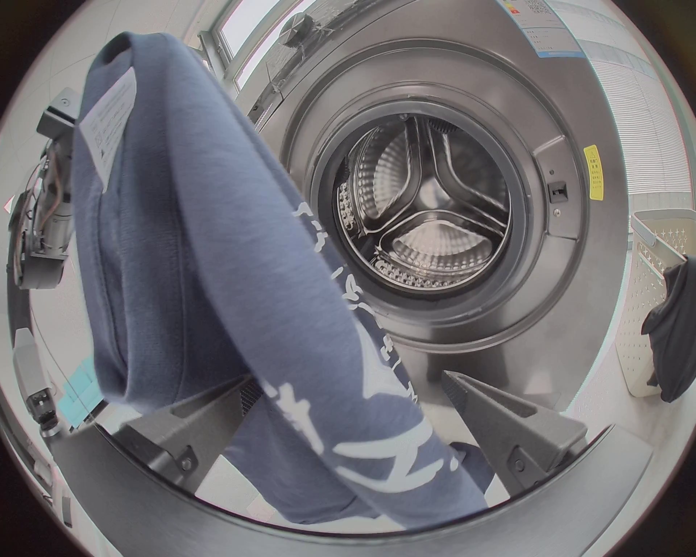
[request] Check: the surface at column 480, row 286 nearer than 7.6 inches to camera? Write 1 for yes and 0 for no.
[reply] 0
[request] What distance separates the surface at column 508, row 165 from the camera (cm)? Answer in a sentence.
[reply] The surface at column 508, row 165 lies at roughly 13.6 centimeters from the camera.
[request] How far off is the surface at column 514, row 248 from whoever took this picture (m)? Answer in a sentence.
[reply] The camera sees the surface at column 514, row 248 at a depth of 0.173 meters.
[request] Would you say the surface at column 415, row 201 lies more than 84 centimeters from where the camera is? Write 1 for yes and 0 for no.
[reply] 0
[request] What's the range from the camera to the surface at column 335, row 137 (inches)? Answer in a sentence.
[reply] Seen from the camera, the surface at column 335, row 137 lies at a depth of 8.5 inches.
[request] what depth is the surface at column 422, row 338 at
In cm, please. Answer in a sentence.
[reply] Looking through the camera, the surface at column 422, row 338 is about 31.9 centimeters away.
